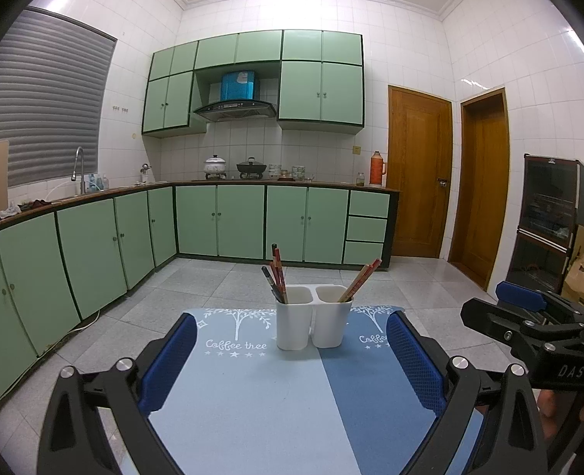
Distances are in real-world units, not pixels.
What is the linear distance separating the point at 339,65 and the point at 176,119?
5.567 ft

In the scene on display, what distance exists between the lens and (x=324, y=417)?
0.959ft

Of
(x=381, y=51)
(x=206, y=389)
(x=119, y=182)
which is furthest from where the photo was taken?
(x=381, y=51)

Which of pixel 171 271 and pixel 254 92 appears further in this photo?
pixel 254 92

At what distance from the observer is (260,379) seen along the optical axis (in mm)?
370

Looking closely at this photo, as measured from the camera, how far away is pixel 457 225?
237.2 cm

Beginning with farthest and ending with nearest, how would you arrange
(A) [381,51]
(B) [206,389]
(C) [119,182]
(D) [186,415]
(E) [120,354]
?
1. (A) [381,51]
2. (C) [119,182]
3. (E) [120,354]
4. (B) [206,389]
5. (D) [186,415]

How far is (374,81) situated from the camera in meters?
2.171

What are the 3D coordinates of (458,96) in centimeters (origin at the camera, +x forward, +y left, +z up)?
(203.5, -210.7, 181.1)

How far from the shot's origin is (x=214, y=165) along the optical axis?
87.51 inches

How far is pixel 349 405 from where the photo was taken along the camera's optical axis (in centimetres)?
31.3

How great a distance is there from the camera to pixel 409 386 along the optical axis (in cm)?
34.1

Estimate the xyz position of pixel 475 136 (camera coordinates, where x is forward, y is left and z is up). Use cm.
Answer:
(204.5, -224.5, 126.4)

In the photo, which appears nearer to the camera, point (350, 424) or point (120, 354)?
point (350, 424)

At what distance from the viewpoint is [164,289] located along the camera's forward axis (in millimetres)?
1622

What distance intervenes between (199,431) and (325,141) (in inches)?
102.01

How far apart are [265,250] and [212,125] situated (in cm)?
158.8

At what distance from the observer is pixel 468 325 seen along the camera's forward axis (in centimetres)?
10.7

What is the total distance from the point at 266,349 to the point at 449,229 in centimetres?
289.4

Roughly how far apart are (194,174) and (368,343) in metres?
2.687

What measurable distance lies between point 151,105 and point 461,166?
3618 millimetres

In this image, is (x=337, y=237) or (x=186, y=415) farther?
(x=337, y=237)

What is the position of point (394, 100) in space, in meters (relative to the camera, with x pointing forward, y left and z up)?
(2.213, -1.185, 1.587)
